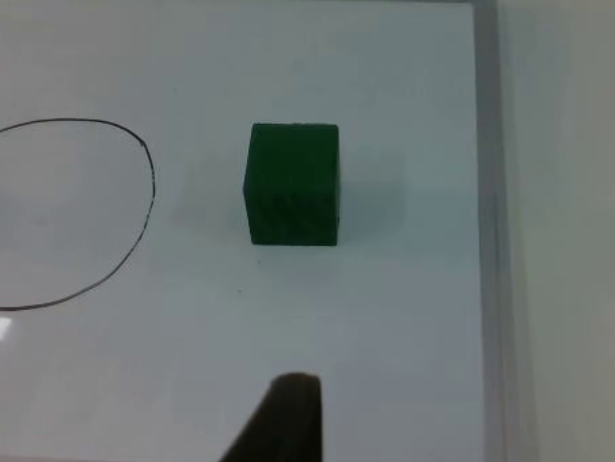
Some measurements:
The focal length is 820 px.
(1) Give me the depth of the board. [cm] Leave out the unit.
Solution: 42.7
(2) How wide must the gripper open to fit around the green cube? [cm] Leave out the unit.
Solution: 5.0
(3) Distance of the circle from the lens? [cm] Leave out the unit.
Solution: 49.8
